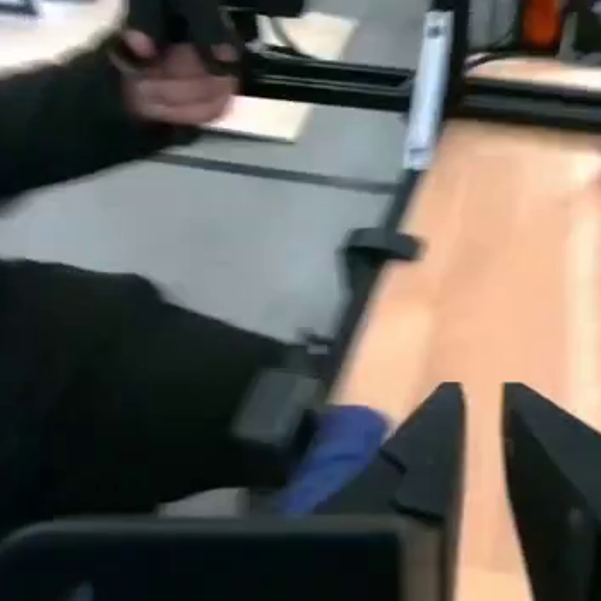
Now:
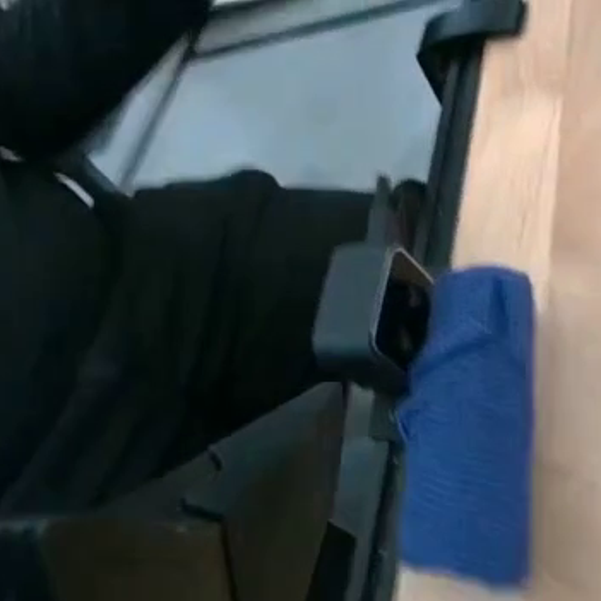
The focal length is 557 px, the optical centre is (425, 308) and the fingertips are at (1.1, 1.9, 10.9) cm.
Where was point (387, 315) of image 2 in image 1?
[298, 424]
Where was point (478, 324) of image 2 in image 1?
[358, 442]
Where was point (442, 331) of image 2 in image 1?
[332, 442]
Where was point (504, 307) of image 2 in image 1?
[377, 435]
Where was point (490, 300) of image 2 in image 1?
[365, 432]
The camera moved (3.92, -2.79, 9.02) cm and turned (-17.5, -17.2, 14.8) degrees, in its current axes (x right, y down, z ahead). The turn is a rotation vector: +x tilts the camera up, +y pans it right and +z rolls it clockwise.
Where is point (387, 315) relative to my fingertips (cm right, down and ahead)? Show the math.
In image 1: (298, 424)
Lens distortion: small
With the camera's turn undone = (298, 424) rotated by (17.5, 17.2, -14.8) degrees = (478, 258)
Disparity in x = 478 - 387 = 91 px
Pixels from centre = 478 - 425 = 53 px
Depth = (focal length · move right - pixels from centre · move ahead) / disparity = (557 · 3.92 - 53 · 9.02) / 91 = (2183.44 - 478.06) / 91 = 1705.38 / 91 = 18.7 cm
Right of the camera = (x - centre x) · depth / focal length = (387 - 425) · 18.7 / 557 = -1.3 cm
Down from the camera = (y - centre y) · depth / focal length = (315 - 308) · 18.7 / 557 = 0.2 cm
From the fingertips = (right, down, depth) - fingertips = (-1.3, 0.2, 18.7) - (1.1, 1.9, 10.9) = (-2.4, -1.7, 7.8) cm
Would the fingertips close on that exact spot? no
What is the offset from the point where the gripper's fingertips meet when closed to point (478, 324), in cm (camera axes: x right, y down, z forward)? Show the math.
In image 1: (358, 442)
Lens distortion: small
With the camera's turn undone = (358, 442) rotated by (17.5, 17.2, -14.8) degrees = (540, 261)
Disparity in y = 261 - 324 = -63 px
Pixels from centre = 261 - 308 = -47 px
Depth = (focal length · move down - pixels from centre · move ahead) / disparity = (557 · (-2.79) - (-47) · 9.02) / (-63) = (-1554.03 - (-423.94)) / (-63) = -1130.09 / (-63) = 17.9 cm
Right of the camera = (x - centre x) · depth / focal length = (478 - 425) · 17.9 / 557 = 1.7 cm
Down from the camera = (y - centre y) · depth / focal length = (324 - 308) · 17.9 / 557 = 0.5 cm
From the fingertips = (right, down, depth) - fingertips = (1.7, 0.5, 17.9) - (1.1, 1.9, 10.9) = (0.6, -1.4, 7.0) cm
Would the fingertips close on that exact spot? no
